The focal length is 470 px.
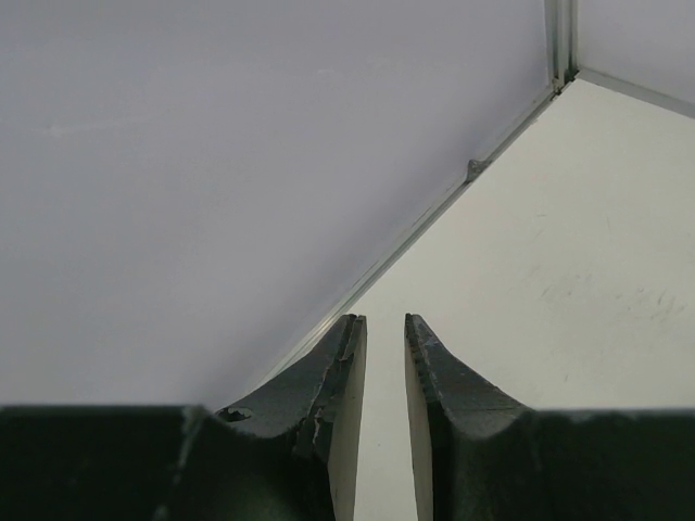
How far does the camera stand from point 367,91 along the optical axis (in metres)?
0.506

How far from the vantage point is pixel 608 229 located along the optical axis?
0.501 m

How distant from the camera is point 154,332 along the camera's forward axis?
0.527 metres

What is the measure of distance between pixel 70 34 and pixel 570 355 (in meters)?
0.517

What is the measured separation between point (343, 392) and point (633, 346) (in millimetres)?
459

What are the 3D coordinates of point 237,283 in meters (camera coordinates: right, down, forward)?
(-0.125, 0.025, 0.554)

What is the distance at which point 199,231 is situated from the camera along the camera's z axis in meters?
0.488

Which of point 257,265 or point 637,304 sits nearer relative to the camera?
point 637,304

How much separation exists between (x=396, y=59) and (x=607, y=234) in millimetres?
315

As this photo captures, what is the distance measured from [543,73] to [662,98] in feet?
0.567

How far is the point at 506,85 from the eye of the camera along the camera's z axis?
62.4 centimetres

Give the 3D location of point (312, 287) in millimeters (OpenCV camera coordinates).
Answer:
(-43, 32, 630)

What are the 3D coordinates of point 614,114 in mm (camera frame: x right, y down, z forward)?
(362, -199, 574)

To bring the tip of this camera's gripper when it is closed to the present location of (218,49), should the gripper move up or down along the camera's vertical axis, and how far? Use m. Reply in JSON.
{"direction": "up", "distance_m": 0.195}

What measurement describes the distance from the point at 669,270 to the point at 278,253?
0.440 metres

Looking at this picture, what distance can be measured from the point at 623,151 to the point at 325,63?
0.388 metres

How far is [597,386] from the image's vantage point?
16.82 inches

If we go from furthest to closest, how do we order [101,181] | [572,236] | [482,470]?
1. [572,236]
2. [101,181]
3. [482,470]

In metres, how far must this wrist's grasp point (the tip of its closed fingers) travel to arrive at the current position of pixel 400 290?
0.443

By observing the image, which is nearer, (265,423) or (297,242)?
(265,423)

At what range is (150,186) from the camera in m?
0.434

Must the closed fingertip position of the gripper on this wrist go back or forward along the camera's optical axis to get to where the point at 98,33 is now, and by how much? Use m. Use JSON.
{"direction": "forward", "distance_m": 0.199}

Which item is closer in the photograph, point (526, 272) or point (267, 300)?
point (526, 272)

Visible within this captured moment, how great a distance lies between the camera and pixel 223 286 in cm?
54.4

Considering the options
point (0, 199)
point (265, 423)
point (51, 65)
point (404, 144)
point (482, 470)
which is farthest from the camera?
point (404, 144)

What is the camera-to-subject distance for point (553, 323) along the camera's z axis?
478 mm

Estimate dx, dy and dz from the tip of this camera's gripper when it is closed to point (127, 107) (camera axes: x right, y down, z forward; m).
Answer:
(-0.194, -0.139, 0.237)
